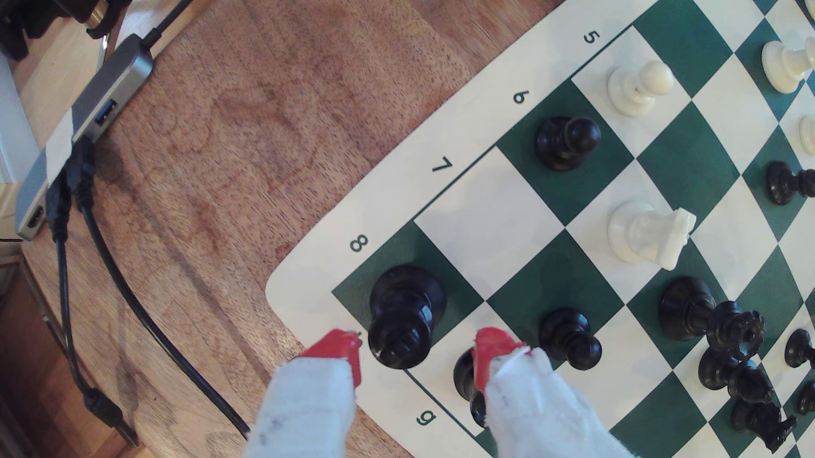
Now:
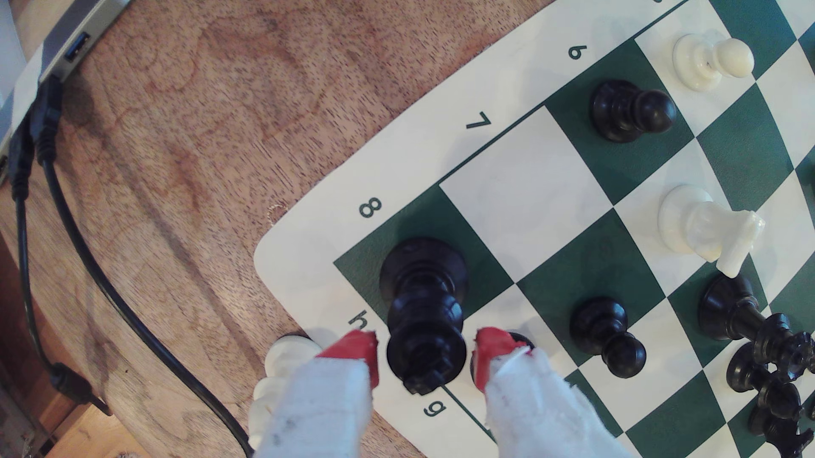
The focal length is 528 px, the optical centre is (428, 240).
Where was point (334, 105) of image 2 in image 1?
[324, 159]
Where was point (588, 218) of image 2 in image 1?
[543, 239]
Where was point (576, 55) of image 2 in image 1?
[520, 100]
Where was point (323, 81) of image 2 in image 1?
[315, 140]
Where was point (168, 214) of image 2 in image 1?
[192, 257]
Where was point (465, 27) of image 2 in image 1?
[426, 86]
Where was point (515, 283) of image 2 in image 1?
[485, 300]
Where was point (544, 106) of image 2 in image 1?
[496, 146]
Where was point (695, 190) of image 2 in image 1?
[638, 204]
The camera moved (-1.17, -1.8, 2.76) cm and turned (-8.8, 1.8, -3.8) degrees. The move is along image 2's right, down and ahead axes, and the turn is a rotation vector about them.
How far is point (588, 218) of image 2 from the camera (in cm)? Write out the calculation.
In image 1: (543, 239)
Lens distortion: small
Corrected for the turn = (543, 239) rotated by (8.8, -1.8, 3.8) degrees = (529, 165)
Shift in x = 529 - 588 = -59 px
Pixels from centre = 529 - 428 = 101 px
Depth = (focal length * move right - pixels from centre * move ahead) / shift = (528 * (-1.17) - 101 * 2.76) / (-59) = (-617.76 - 278.76) / (-59) = -896.52 / (-59) = 15.2 cm
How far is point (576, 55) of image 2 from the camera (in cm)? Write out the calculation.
In image 1: (520, 100)
Lens distortion: too large to triangulate
Depth ≈ 13.3 cm
